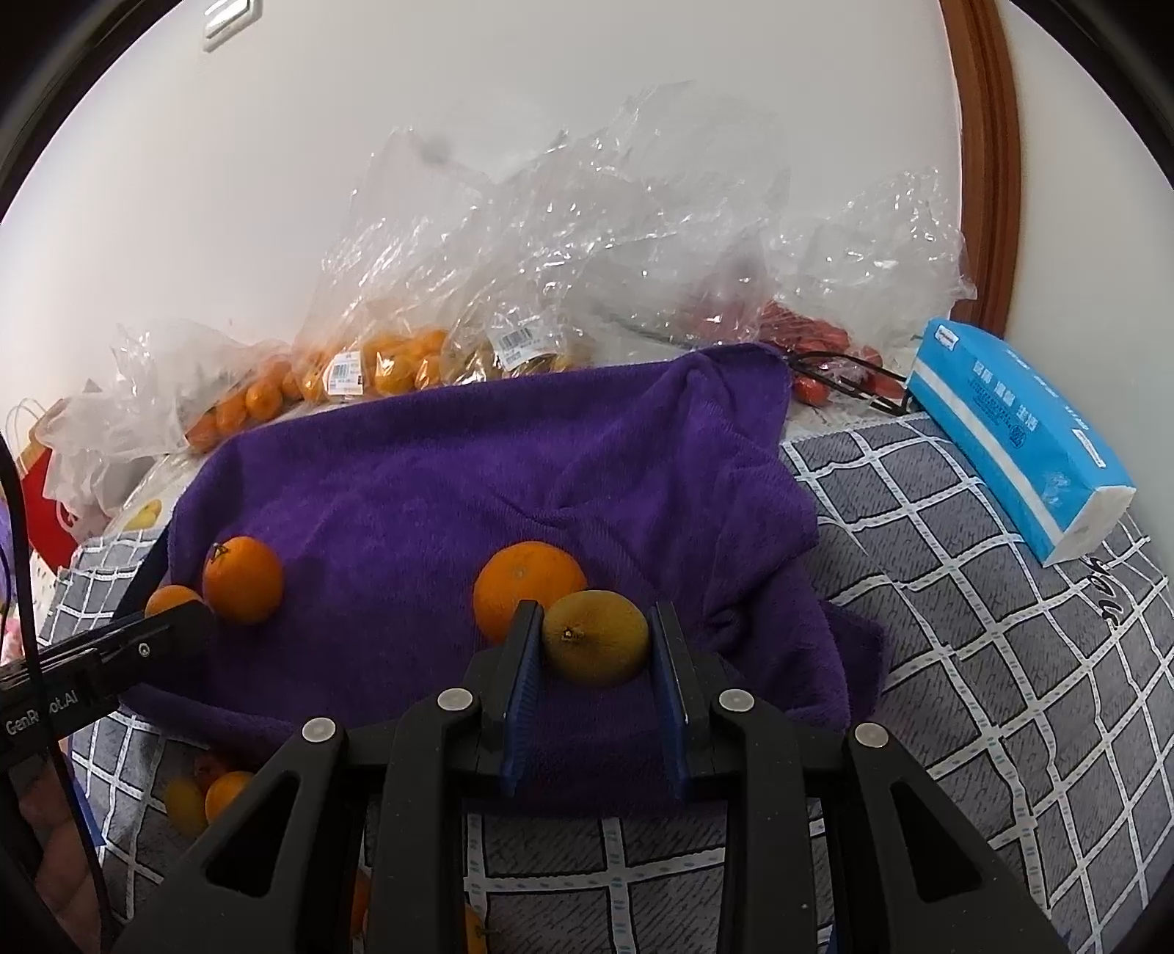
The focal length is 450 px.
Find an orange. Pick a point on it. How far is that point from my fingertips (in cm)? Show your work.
Where the fingertips would meet: at (599, 625), depth ≈ 12.9 cm
Orange: at (525, 584), depth ≈ 14.2 cm
Forward = object depth - fingertip depth = 14.2 - 12.9 = 1.3 cm
Right of the fingertips ≈ -2.4 cm
Down from the fingertips ≈ -1.0 cm
Straight-line distance = √(forward² + right² + down²) = √(1.3² + (-2.4)² + (-1.0)²) = 2.9 cm
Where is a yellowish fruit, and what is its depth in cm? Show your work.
Pixel: (596, 639)
Opposite edges: (543, 638), (649, 638)
Size in pixels = 649 - 543 = 106 px
Real size ≈ 2.4 cm
Distance = focal length · real size / size in pixels = 450 · 2.4 / 106 = 10.2 cm
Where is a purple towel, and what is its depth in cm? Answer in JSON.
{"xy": [456, 470], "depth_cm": 23.2}
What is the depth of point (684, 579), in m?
0.170
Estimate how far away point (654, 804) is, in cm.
10.2
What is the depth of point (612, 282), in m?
0.260
